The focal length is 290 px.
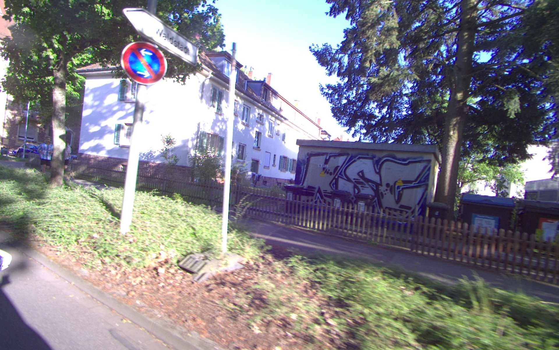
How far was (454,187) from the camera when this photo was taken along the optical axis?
11.7 meters

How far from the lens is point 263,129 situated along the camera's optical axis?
2457 cm

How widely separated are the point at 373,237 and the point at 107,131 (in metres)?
19.2

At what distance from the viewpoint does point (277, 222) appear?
8481 mm

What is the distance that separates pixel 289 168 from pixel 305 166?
64.5 feet

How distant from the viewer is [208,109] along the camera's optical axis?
17.7 metres

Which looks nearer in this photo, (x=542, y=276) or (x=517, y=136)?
(x=542, y=276)

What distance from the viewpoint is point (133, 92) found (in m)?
18.8

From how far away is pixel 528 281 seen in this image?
17.2ft

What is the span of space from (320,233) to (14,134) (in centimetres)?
4248

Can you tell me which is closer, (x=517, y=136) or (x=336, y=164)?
(x=336, y=164)

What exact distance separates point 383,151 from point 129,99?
54.7 feet

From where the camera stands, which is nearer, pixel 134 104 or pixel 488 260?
pixel 488 260

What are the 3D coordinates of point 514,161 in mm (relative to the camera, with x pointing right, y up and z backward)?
(13052, 1164, -16039)

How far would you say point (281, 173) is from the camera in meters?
29.2

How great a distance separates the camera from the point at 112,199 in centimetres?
580

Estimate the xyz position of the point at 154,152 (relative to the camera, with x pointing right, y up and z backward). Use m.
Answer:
(-7.69, 1.76, -17.54)

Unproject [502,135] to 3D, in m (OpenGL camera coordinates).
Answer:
(10.64, 2.18, -13.76)

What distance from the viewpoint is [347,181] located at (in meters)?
10.3

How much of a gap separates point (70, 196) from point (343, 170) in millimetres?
7995

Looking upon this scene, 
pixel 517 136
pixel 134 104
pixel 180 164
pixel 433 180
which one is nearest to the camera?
pixel 433 180

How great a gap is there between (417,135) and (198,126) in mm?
11878

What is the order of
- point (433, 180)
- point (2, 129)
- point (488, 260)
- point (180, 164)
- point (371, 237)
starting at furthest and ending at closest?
point (2, 129)
point (180, 164)
point (433, 180)
point (371, 237)
point (488, 260)
